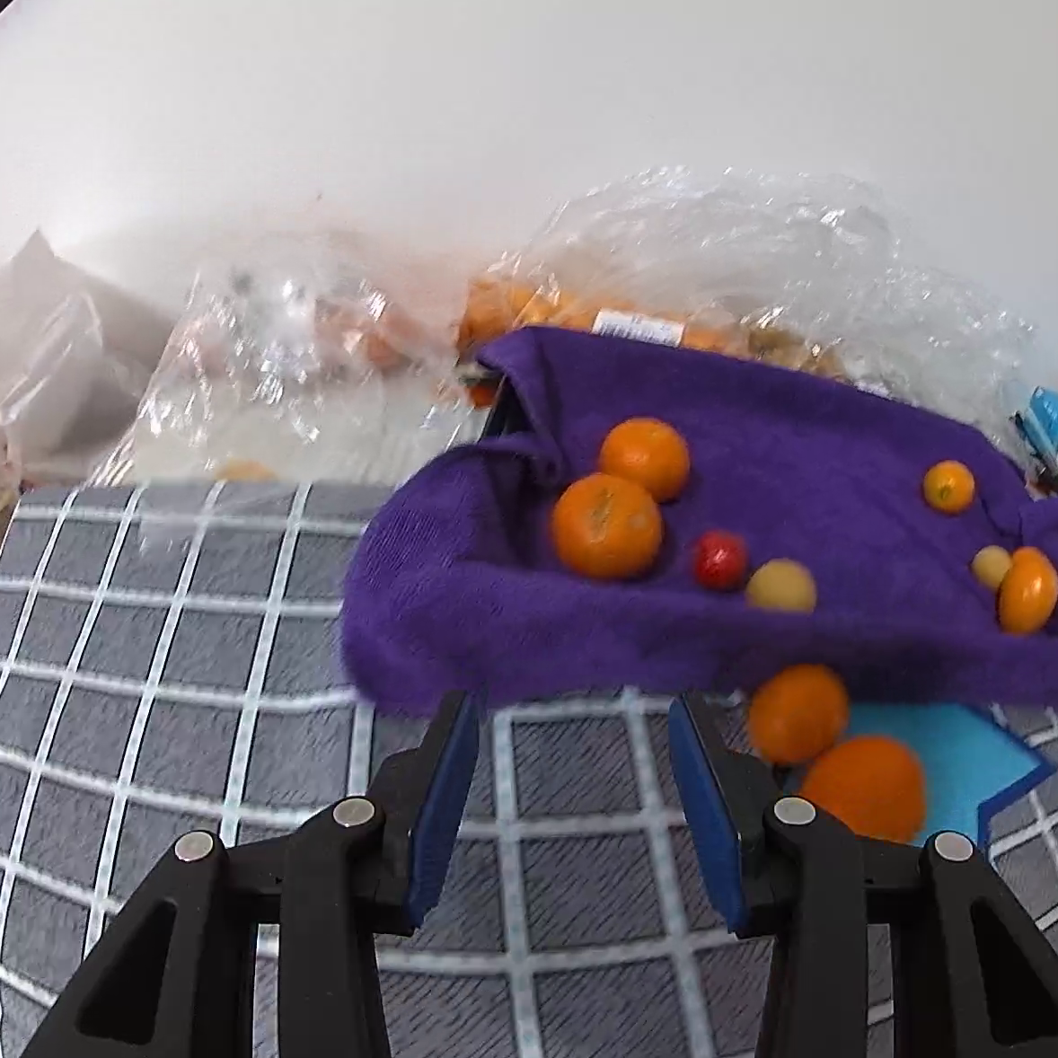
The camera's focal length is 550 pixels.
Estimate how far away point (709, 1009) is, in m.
0.10
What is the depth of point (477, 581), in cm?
15.2
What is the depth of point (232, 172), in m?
0.29
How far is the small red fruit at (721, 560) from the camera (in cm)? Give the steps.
Real span ≈ 2.1 cm
Endpoints: (692, 557), (748, 564)
Apparent span = √((748 − 692)² + (564 − 557)²) = 56 px
Depth = focal length × real span / apparent span = 550 × 2.1 / 56 = 20.6 cm
